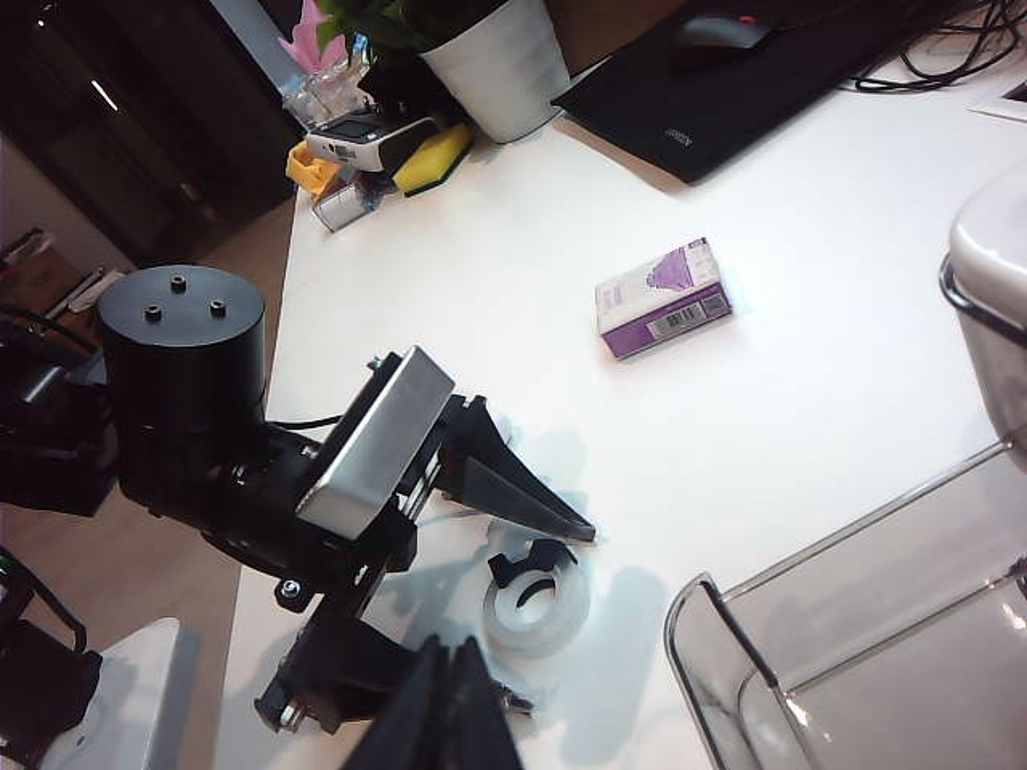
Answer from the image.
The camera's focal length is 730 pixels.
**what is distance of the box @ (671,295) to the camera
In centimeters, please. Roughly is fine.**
Roughly 41 cm from the viewpoint.

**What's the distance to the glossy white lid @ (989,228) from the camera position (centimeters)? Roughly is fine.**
Around 13 cm.

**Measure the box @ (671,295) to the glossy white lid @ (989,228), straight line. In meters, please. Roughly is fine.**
It's about 0.28 m.

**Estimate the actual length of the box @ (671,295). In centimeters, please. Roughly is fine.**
Around 7 cm, longest side.

